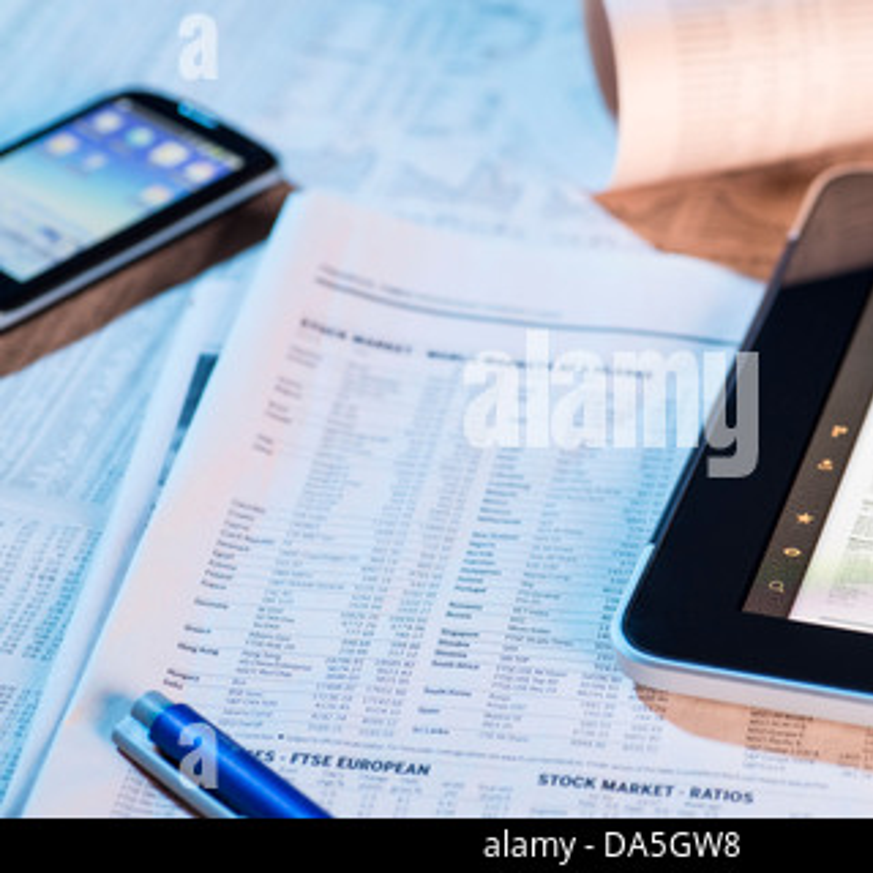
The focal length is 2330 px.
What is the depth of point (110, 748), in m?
0.466
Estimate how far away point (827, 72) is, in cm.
59.7
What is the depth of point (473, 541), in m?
0.514
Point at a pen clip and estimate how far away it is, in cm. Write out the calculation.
Location: (165, 770)
Endpoints: (115, 727), (238, 817)
Span in pixels = √((238 − 115)² + (817 − 727)²) = 152 px
True span ≈ 3.0 cm
Distance = focal length × true span ÷ span in pixels = 2330 × 3.0 ÷ 152 = 46.0 cm
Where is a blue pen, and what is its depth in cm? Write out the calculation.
Location: (205, 765)
Endpoints: (124, 718), (328, 817)
Span in pixels = √((328 − 124)² + (817 − 718)²) = 227 px
True span ≈ 4.5 cm
Distance = focal length × true span ÷ span in pixels = 2330 × 4.5 ÷ 227 = 46.2 cm
